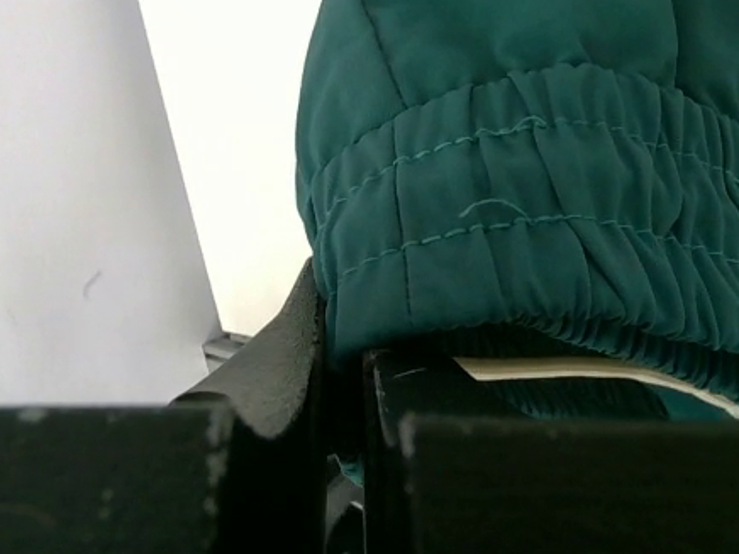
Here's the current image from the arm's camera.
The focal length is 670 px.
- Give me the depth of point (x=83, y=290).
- In camera coordinates, point (x=83, y=290) has a depth of 29 in.
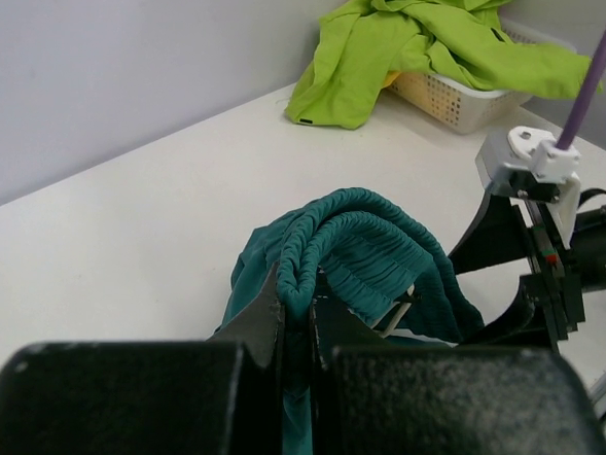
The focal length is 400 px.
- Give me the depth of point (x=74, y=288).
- In camera coordinates, point (x=74, y=288) has a depth of 21 in.
